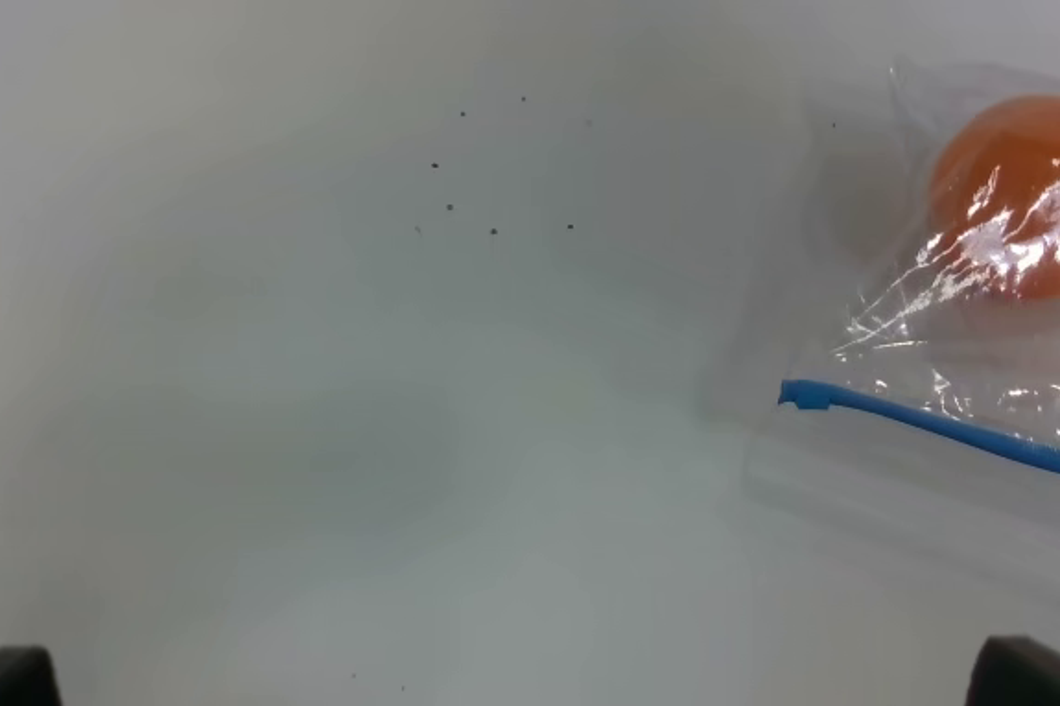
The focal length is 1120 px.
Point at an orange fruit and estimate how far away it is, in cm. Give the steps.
Pixel: (996, 188)
Edge pixels: (996, 105), (996, 295)
Apparent size = 295 − 105 = 190 px
True size ≈ 7.7 cm
Depth = focal length × true size / apparent size = 1120 × 7.7 / 190 = 45.4 cm
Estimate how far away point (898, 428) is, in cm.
44.1
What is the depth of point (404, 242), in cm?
46.4
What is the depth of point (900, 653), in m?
0.407
